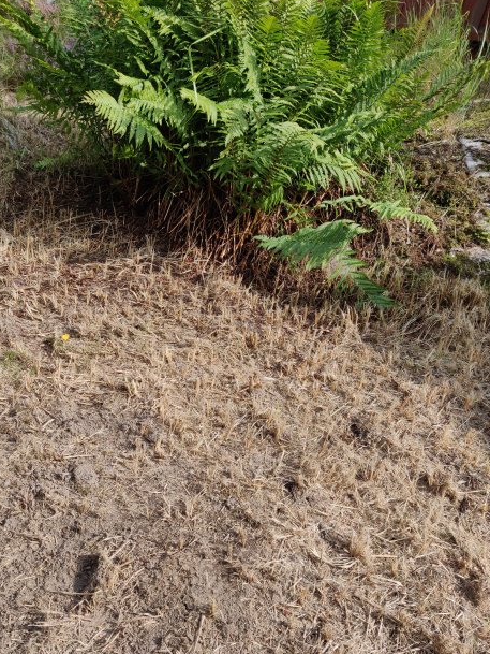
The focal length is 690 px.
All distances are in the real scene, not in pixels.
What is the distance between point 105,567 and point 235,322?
1452 millimetres

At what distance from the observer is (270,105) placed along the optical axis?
3.31 meters

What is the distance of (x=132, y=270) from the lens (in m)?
3.55

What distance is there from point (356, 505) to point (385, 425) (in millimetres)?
466

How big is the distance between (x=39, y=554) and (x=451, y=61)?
4.31 meters

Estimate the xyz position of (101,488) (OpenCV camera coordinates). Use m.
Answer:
(-0.51, 0.57, 2.43)

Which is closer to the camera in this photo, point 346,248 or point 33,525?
point 33,525

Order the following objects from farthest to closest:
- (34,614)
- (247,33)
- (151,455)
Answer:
(247,33) → (151,455) → (34,614)

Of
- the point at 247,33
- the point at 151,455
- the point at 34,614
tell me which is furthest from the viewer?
the point at 247,33

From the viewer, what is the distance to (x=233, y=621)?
2.09m

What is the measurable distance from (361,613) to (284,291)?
177cm

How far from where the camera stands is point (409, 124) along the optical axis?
11.9 ft

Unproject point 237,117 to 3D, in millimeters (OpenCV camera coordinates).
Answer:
(-35, -968, 3180)

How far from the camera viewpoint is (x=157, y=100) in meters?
3.19

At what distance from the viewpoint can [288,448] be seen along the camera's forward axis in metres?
2.69

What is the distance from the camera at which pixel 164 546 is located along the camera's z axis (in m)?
2.27

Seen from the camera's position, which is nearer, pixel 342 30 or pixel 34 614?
pixel 34 614

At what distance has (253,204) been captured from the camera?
350 centimetres

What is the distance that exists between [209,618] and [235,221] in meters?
2.07

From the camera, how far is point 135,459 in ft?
8.32

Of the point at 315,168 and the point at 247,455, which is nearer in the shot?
the point at 247,455

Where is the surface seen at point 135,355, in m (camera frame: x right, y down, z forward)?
(-0.48, 0.13, 3.04)

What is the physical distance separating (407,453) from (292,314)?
98 centimetres
